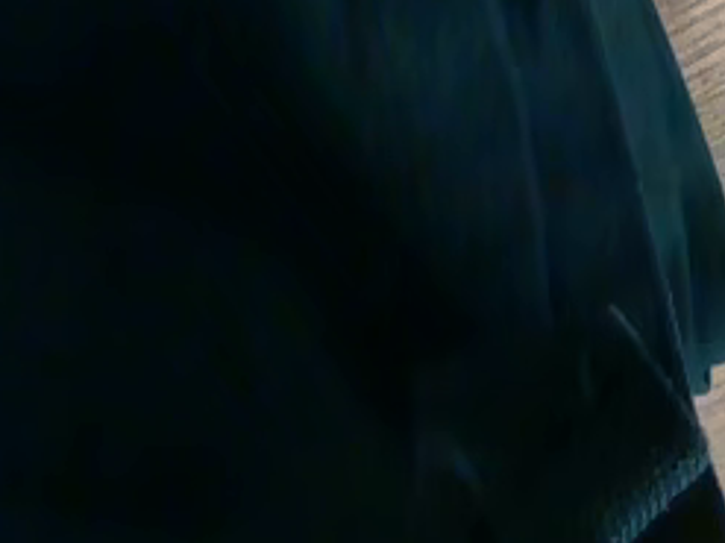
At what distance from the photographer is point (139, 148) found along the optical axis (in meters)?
0.20

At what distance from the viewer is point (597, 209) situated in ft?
0.57

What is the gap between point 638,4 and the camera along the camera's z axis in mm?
162

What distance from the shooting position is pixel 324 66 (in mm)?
172

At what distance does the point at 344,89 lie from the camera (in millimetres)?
173

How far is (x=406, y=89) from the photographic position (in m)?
0.17

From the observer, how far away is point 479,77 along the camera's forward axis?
16.5 cm

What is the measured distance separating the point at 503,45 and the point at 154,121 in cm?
7.2

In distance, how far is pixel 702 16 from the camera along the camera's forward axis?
0.16 meters

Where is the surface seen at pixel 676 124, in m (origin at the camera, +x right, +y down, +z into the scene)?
(0.060, -0.028, 0.173)

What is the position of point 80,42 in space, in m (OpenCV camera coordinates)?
(-0.051, -0.043, 0.187)

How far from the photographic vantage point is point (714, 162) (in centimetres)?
17.9

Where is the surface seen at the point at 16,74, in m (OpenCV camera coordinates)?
(-0.064, -0.038, 0.194)
